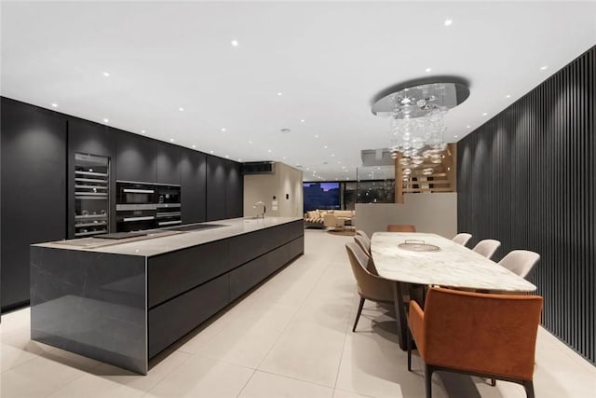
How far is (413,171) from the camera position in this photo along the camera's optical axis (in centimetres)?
783

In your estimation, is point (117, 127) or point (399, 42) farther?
point (117, 127)

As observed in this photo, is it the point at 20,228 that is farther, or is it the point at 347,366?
the point at 20,228

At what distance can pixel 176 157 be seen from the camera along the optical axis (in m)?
6.75

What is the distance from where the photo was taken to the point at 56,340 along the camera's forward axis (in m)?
2.46

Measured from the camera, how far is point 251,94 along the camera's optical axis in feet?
12.0

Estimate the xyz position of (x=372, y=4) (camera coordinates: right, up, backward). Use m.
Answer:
(0.57, 1.49, -1.97)

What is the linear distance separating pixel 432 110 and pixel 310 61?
2.09 m

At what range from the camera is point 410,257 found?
2818mm

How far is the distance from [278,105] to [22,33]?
2792 millimetres

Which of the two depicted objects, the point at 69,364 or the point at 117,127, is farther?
the point at 117,127

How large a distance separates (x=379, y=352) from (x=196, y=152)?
691cm

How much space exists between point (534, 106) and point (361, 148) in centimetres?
436

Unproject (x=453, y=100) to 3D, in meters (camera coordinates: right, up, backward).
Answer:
(2.16, 1.38, -3.59)

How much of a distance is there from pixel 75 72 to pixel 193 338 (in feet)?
10.6

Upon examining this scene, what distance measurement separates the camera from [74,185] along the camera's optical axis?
14.0 ft

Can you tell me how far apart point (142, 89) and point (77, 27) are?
1.27 m

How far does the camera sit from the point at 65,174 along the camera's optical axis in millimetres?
4168

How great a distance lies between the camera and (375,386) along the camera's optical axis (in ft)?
6.56

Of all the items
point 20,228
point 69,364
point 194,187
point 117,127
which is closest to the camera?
point 69,364

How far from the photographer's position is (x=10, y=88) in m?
3.23

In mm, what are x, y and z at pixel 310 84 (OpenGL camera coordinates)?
(163, 1485, -3338)

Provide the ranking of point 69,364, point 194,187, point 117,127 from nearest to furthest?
point 69,364, point 117,127, point 194,187
